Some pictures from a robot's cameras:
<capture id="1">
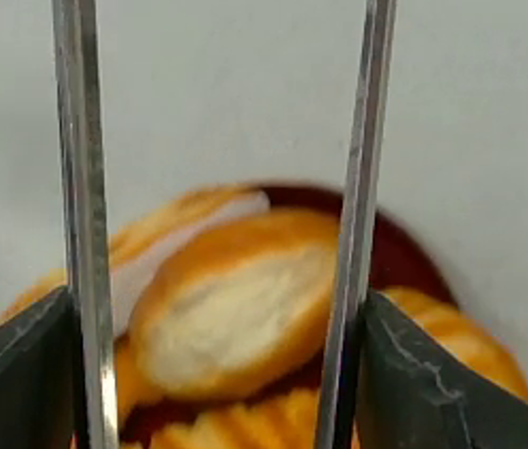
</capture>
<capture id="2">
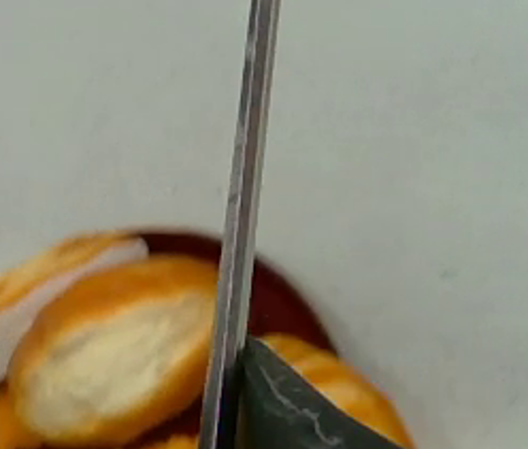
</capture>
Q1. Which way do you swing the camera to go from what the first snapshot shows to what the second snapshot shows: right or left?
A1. right

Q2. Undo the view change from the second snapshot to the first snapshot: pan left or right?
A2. right

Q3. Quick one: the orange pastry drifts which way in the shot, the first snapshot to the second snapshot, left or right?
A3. left

